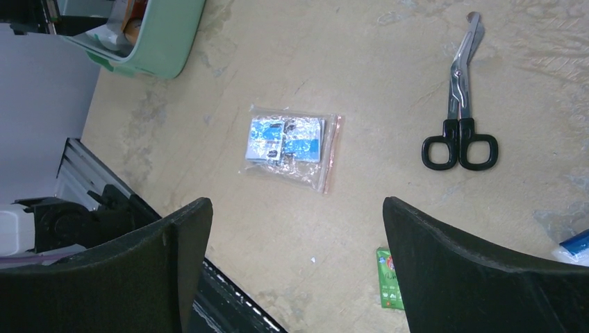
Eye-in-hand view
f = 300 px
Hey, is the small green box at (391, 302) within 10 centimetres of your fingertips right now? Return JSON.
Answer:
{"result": false}
